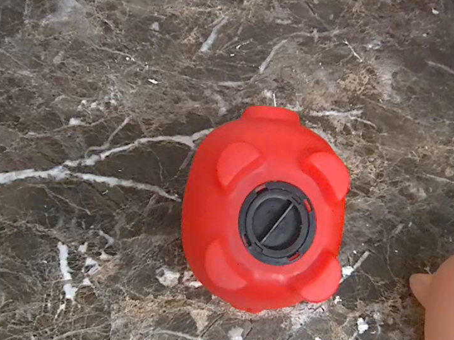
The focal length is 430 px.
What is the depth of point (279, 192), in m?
0.238
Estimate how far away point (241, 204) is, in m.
0.234
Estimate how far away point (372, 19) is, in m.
0.407
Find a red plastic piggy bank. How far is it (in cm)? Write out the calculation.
Position in the image: (264, 199)
Edge pixels: (255, 311), (273, 107)
Size in the image = √((273 - 255)² + (311 - 107)²) = 205 px
Actual size ≈ 11.6 cm
Depth = focal length × actual size / size in the image = 430 × 11.6 / 205 = 24.3 cm
